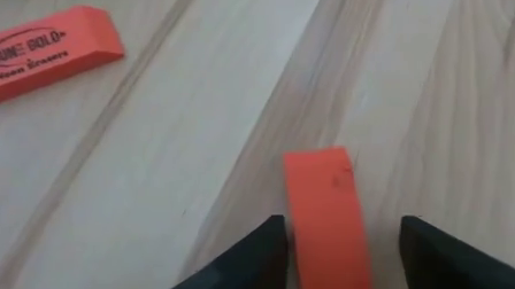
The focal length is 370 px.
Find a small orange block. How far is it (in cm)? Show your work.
Pixel: (330, 235)
Edges: (293, 239), (364, 230)
Size in pixels = √((364 - 293)² + (239 - 230)²) = 72 px
Physical size ≈ 1.8 cm
Distance from the camera = focal length · physical size / size in pixels = 370 · 1.8 / 72 = 9.2 cm
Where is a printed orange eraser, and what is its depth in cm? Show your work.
Pixel: (33, 52)
Edges: (23, 25), (43, 85)
Size in pixels = √((43 - 23)² + (85 - 25)²) = 63 px
Physical size ≈ 1.9 cm
Distance from the camera = focal length · physical size / size in pixels = 370 · 1.9 / 63 = 11.2 cm
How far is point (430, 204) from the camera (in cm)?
10.5
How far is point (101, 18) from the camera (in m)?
0.116
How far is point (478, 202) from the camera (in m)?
0.106
